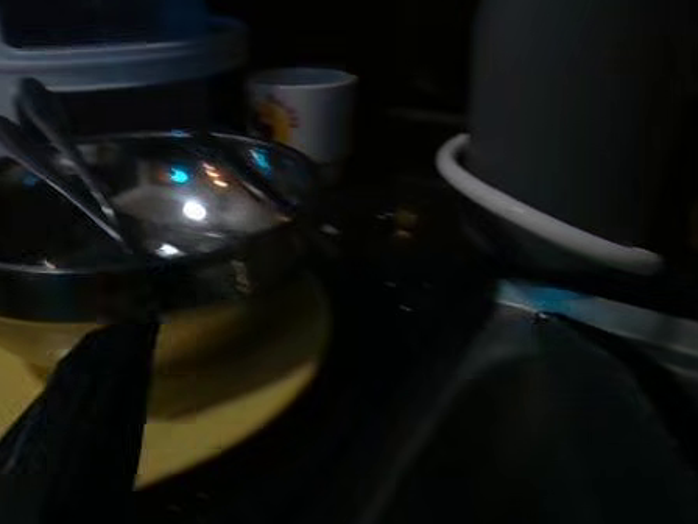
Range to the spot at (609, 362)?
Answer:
Depth: 0.091 m.
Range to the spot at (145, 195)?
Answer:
Depth: 0.306 m.
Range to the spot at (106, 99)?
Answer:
Depth: 0.402 m.
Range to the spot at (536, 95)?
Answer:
Depth: 0.328 m.
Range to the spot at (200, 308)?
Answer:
Depth: 0.220 m.
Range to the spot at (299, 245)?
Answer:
Depth: 0.249 m.
